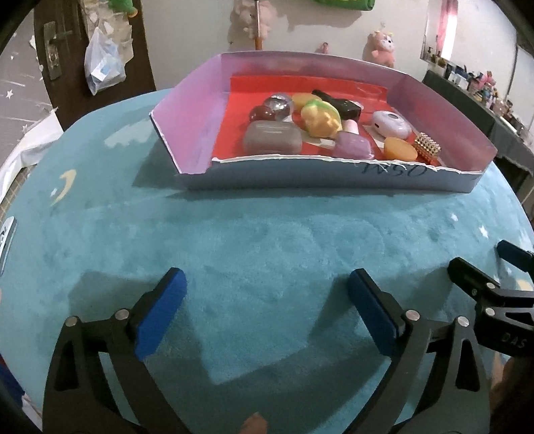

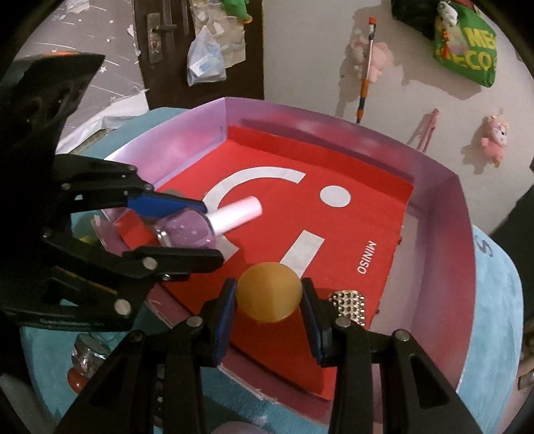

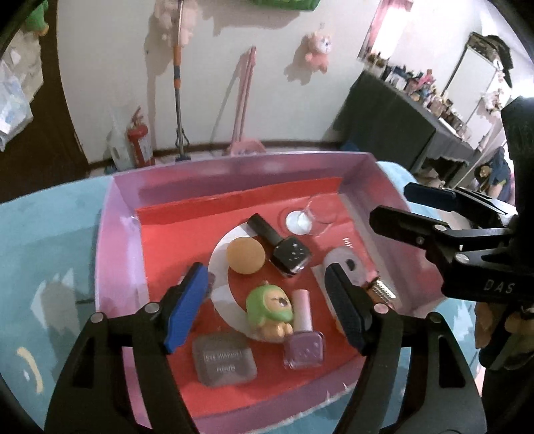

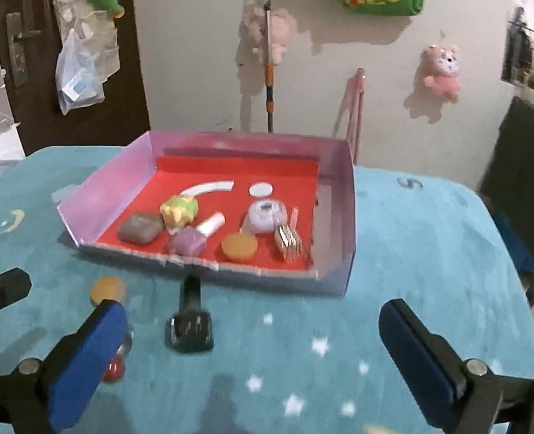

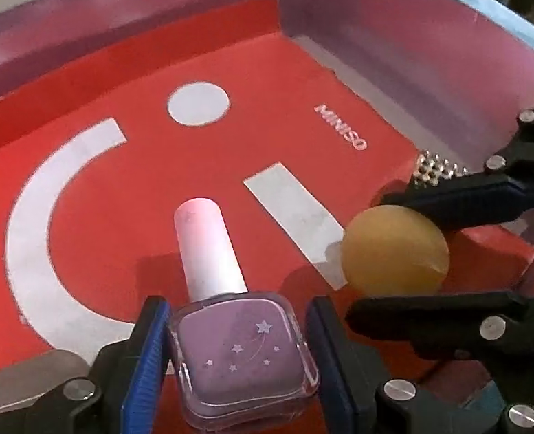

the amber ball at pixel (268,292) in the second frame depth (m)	0.110
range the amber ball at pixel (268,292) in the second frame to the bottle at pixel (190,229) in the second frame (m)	0.064
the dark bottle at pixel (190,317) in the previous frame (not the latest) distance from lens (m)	0.245
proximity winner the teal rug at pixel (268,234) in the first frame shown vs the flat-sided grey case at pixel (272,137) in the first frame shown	teal rug
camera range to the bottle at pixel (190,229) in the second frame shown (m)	0.126
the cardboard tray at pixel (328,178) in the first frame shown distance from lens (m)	0.137
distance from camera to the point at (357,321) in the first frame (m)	0.097
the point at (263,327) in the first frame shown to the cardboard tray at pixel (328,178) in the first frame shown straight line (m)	0.102
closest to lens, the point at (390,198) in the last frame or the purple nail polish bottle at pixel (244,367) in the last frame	purple nail polish bottle at pixel (244,367) in the last frame
